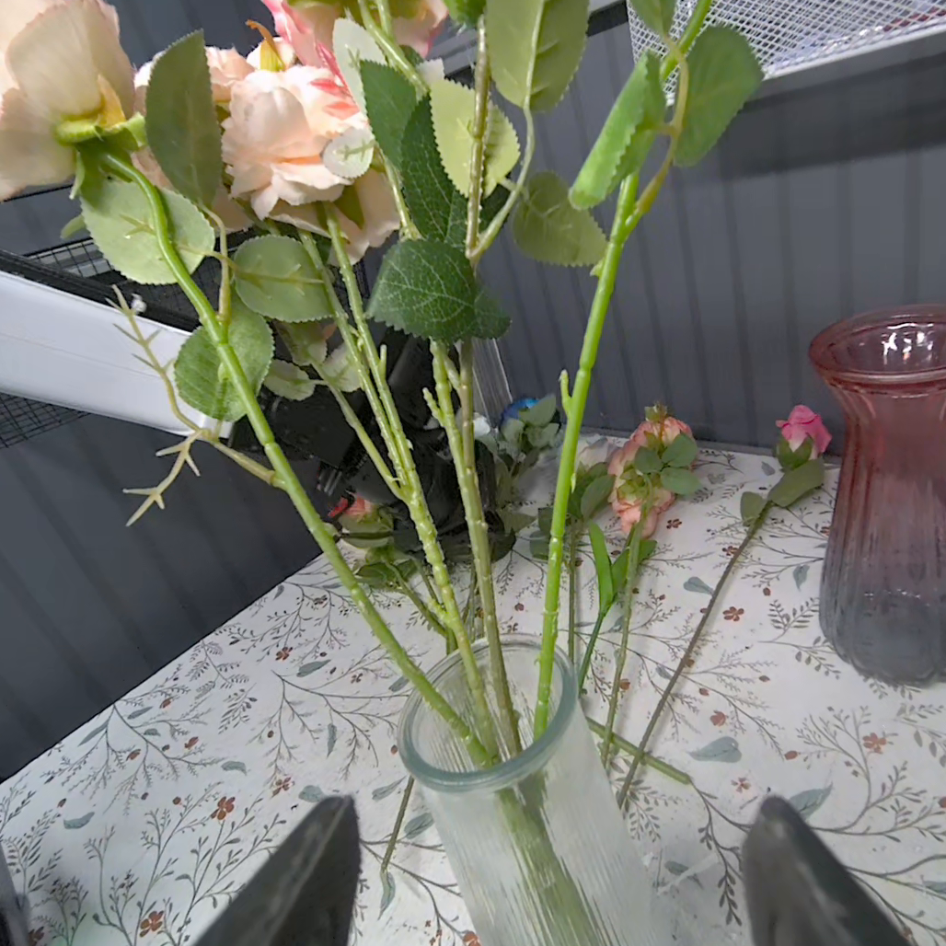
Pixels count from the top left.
(1) To get the pink vase at [931, 582] closer to the gripper, should someone slide it right or left in the camera image?
Solution: left
(2) If something is placed just right of the stem at [686, 659] in the picture, is it on the side of the stem at [686, 659] that faces the pink vase at [931, 582]?
Solution: yes
(3) Would shifting the gripper to the right, as the camera sees it, shrink its sideways misalignment with the stem at [686, 659]?
Solution: yes
